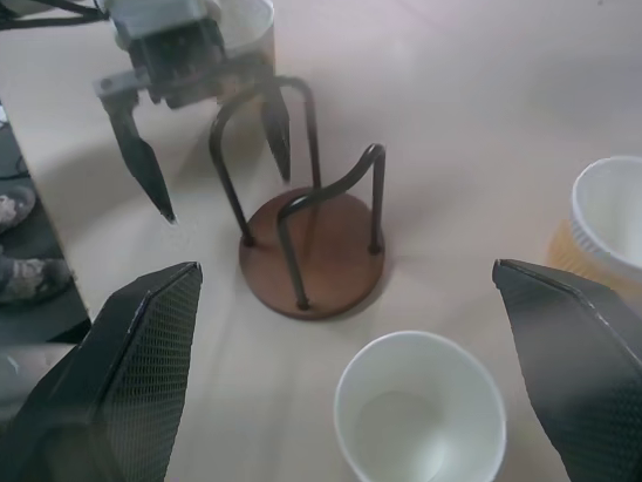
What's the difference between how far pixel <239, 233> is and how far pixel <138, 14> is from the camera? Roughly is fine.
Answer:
approximately 14 cm
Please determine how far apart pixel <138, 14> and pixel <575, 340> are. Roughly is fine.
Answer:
approximately 22 cm
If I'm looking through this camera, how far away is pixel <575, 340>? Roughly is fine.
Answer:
approximately 7 cm
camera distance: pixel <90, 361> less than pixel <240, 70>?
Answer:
yes
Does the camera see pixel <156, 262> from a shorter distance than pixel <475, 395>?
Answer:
no
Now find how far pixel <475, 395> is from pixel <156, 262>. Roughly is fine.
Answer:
approximately 24 cm
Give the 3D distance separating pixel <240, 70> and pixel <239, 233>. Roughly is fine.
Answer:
approximately 14 cm
